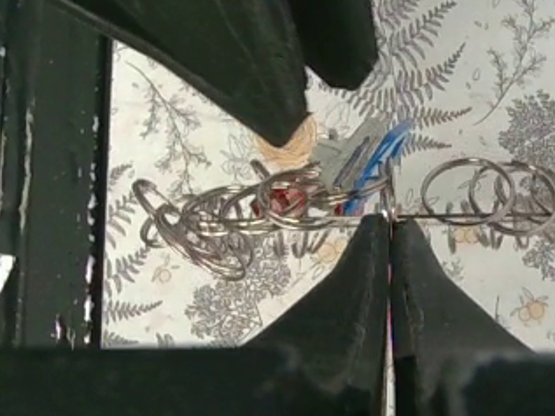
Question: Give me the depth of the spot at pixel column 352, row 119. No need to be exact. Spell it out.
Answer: forty-four centimetres

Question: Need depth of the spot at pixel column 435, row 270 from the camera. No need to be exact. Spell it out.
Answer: eleven centimetres

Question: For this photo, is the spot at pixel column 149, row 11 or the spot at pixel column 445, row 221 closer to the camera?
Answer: the spot at pixel column 149, row 11

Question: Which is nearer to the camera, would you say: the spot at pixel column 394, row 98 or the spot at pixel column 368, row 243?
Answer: the spot at pixel column 368, row 243

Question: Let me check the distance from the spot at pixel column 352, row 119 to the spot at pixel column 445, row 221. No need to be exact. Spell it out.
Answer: nine centimetres

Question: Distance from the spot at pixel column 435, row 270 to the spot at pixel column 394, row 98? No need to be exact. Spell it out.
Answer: thirty-four centimetres

